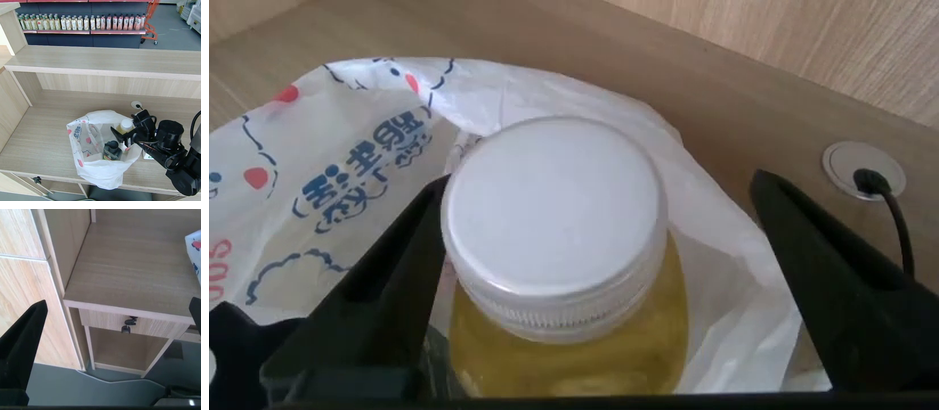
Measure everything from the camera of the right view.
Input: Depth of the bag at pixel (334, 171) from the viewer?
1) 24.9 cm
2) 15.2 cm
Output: 1
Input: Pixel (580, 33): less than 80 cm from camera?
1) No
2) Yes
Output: 2
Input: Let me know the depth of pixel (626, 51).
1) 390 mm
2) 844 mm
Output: 1
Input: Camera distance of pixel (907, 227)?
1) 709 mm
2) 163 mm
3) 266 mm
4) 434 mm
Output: 3
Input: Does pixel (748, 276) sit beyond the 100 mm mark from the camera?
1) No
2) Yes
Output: 2
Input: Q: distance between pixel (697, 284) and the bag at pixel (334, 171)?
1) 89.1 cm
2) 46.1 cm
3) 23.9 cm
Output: 3
